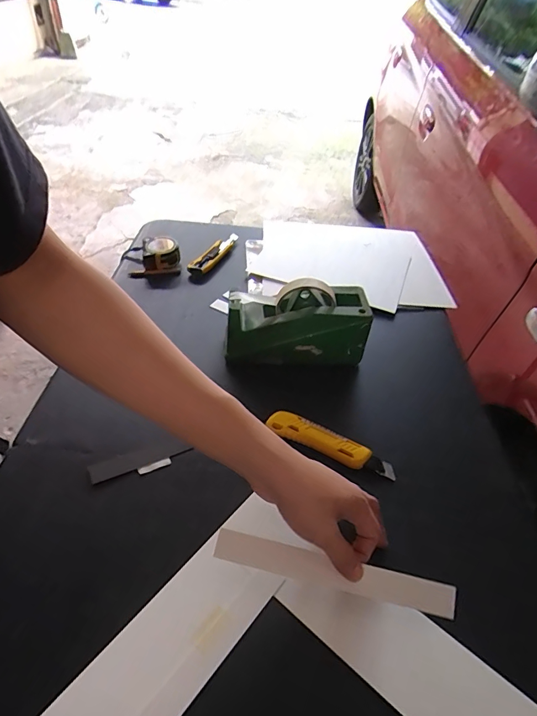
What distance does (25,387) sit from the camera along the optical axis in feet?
4.598

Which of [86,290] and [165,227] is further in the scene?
[165,227]

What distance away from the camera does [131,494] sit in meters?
0.456

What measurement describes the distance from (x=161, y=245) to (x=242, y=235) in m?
0.191

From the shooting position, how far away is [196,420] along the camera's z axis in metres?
0.331

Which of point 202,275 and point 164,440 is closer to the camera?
point 164,440

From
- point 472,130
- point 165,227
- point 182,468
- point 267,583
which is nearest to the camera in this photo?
point 267,583

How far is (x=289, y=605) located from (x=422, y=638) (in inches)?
4.78

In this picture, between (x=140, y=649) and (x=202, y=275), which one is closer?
(x=140, y=649)

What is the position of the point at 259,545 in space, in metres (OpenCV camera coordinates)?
(-0.008, 0.165, 0.366)

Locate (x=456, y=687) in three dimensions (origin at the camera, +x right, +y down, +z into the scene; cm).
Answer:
(15.7, 27.5, 34.7)

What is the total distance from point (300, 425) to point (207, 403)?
7.84 inches

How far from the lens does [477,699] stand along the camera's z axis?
342mm

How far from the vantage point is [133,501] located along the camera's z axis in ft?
1.479

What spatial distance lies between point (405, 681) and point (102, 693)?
245 mm

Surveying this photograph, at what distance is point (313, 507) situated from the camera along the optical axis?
33.3cm

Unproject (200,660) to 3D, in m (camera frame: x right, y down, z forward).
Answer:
(-0.057, 0.254, 0.349)

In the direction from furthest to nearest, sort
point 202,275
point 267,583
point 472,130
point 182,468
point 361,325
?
point 472,130
point 202,275
point 361,325
point 182,468
point 267,583

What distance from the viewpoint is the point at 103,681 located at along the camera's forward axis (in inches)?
12.98

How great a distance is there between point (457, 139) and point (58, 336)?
223.2 centimetres

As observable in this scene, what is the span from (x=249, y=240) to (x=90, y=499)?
59.7 cm

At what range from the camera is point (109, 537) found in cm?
42.7

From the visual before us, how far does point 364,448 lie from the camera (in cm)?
49.8
